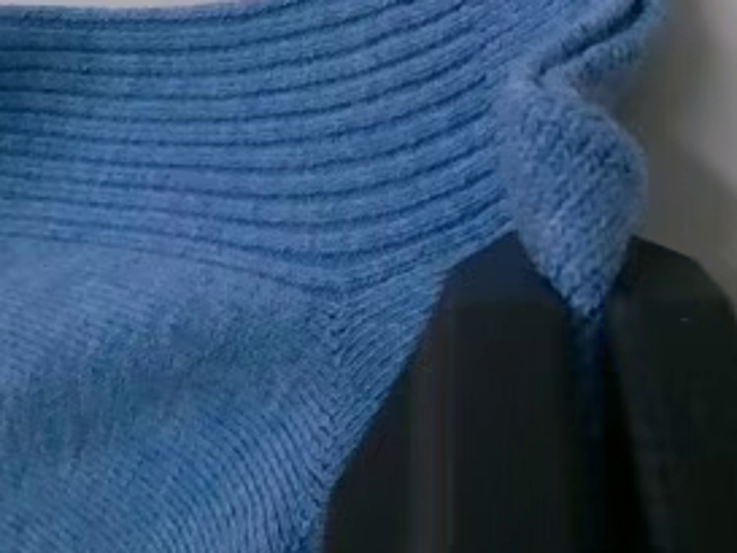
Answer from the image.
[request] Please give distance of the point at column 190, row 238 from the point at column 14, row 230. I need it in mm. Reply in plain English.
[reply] About 33 millimeters.
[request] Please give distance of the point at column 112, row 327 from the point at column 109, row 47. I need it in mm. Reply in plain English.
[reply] About 42 millimeters.
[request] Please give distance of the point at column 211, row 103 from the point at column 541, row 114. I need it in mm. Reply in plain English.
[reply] About 53 millimeters.
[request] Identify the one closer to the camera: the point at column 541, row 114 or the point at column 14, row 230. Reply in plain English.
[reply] Going with the point at column 541, row 114.
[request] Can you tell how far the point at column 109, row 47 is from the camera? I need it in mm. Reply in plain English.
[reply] Roughly 139 millimeters from the viewpoint.
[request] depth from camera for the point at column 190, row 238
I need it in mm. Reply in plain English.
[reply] Somewhere near 125 millimeters.
